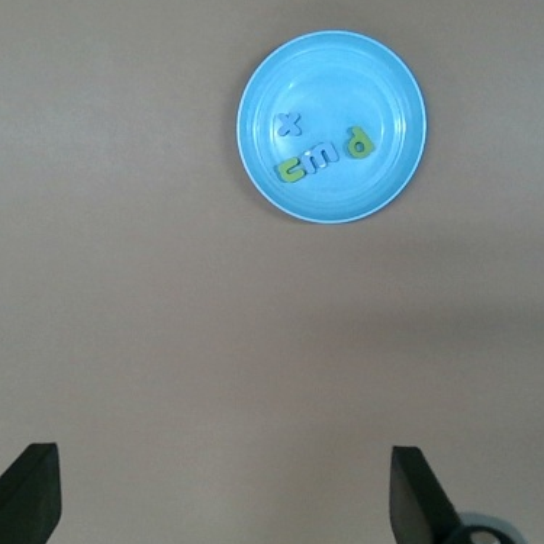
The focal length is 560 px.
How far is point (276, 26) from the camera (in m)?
0.603
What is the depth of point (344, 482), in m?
0.683
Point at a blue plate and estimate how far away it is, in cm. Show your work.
Location: (331, 122)
Edge pixels: (331, 31), (331, 222)
Apparent size = 222 − 31 = 191 px
Physical size ≈ 19.9 cm
Distance from the camera = focal length × physical size ÷ apparent size = 560 × 19.9 ÷ 191 = 58.3 cm
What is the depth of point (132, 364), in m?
0.665
